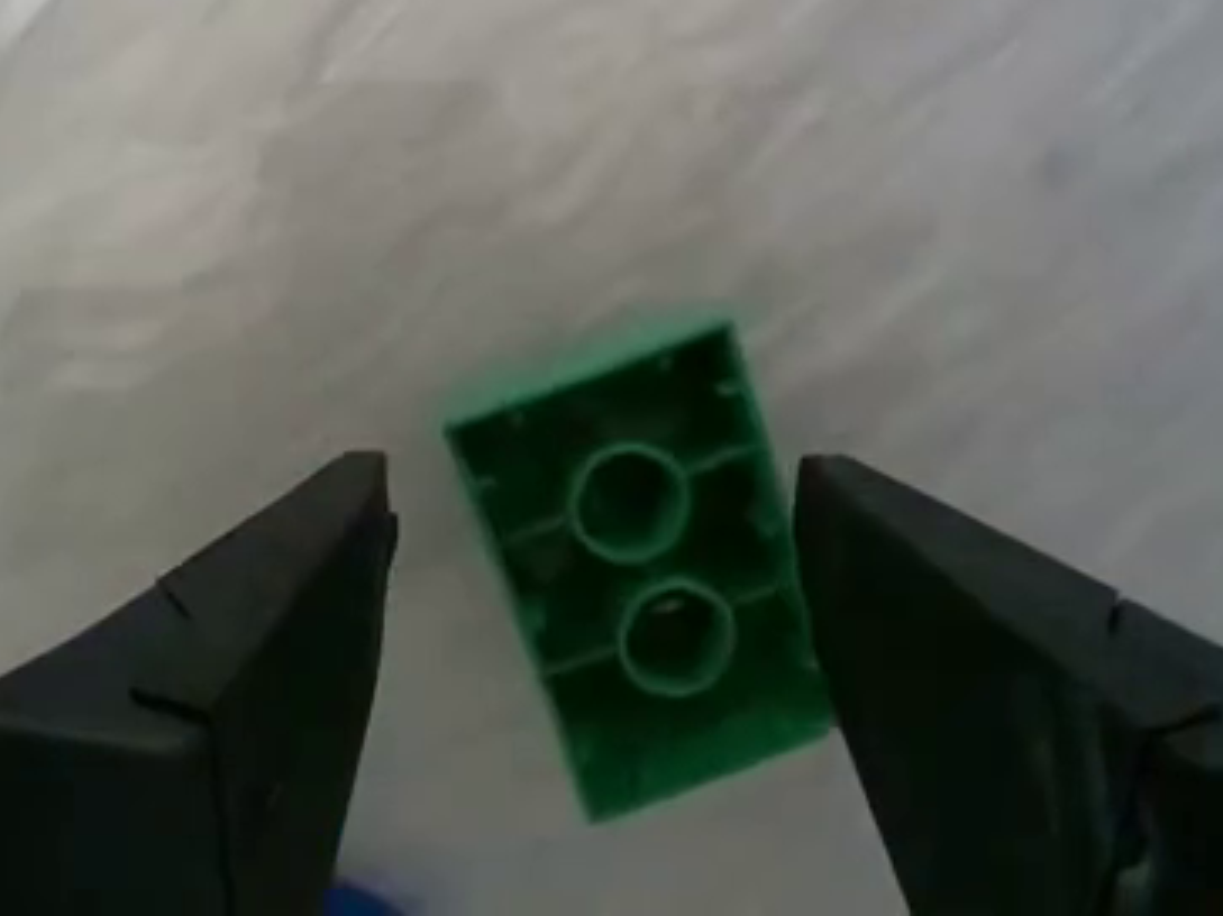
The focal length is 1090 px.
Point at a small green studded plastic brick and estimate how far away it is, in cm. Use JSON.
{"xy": [645, 570], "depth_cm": 11.5}
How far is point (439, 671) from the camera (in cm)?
13.6
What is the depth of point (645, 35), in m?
0.129
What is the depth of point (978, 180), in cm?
13.5
